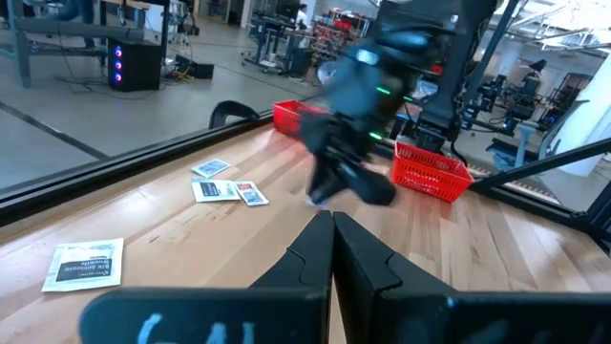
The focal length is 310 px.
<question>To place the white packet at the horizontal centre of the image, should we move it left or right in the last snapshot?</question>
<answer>right</answer>
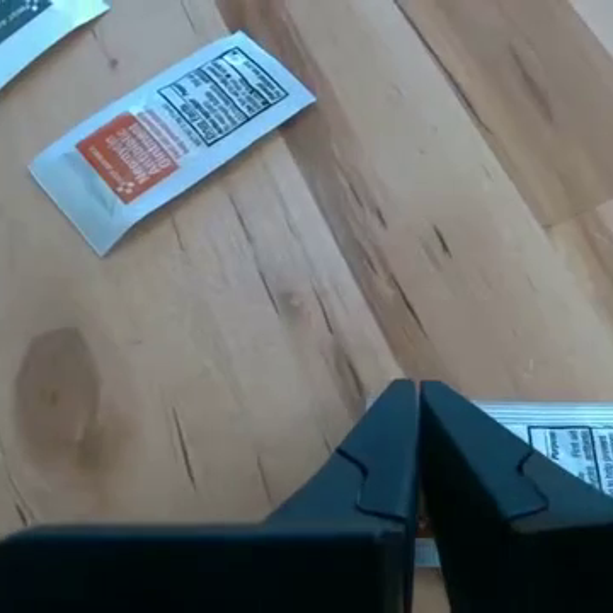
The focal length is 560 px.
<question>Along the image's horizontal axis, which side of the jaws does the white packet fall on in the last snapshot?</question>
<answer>left</answer>
